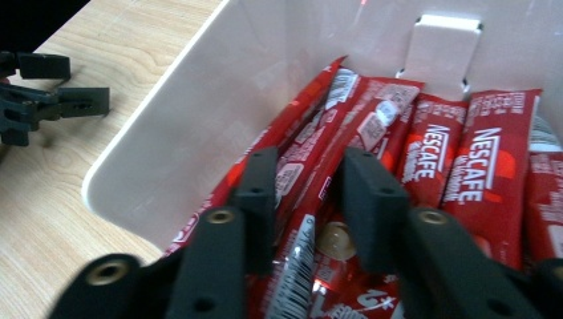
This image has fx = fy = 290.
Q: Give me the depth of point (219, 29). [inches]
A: 3.8 in
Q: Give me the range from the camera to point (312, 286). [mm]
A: 84 mm
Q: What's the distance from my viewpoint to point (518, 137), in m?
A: 0.107 m
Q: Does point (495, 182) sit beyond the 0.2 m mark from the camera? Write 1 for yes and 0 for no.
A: 0
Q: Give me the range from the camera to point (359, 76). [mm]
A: 157 mm
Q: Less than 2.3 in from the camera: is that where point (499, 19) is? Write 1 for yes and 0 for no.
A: 0
